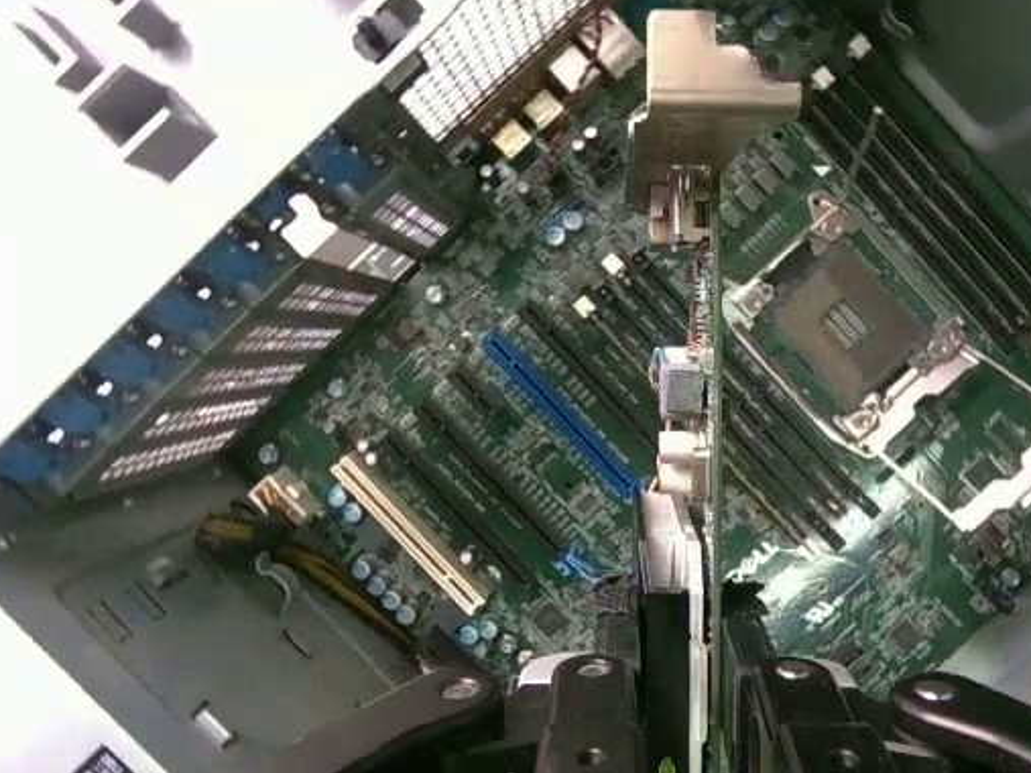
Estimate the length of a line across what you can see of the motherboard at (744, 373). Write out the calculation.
Physical size ~ 30.5 cm
Opposite edges: (466, 652), (967, 152)
Size in pixels = sqrt((967 - 466)**2 + (652 - 152)**2) = 708 px
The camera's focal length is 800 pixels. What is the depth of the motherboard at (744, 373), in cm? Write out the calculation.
Distance = focal length * physical size / size in pixels = 800 * 30.5 / 708 = 34.5 cm
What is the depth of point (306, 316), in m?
0.278
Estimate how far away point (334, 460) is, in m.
0.344
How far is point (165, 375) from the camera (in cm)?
23.5
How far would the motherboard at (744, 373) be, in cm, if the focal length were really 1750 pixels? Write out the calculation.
Distance = focal length * physical size / size in pixels = 1750 * 30.5 / 708 = 75.4 cm
